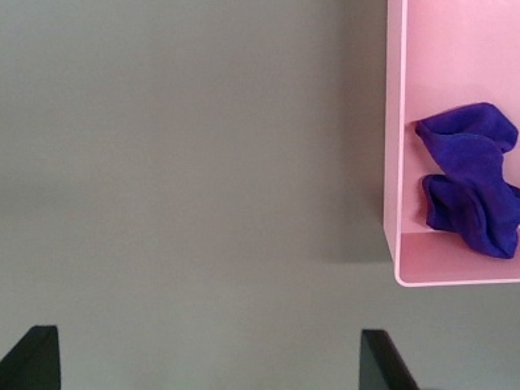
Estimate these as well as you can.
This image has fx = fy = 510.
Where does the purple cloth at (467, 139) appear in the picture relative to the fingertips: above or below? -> above
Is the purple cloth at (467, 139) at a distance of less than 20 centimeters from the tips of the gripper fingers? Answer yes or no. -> no
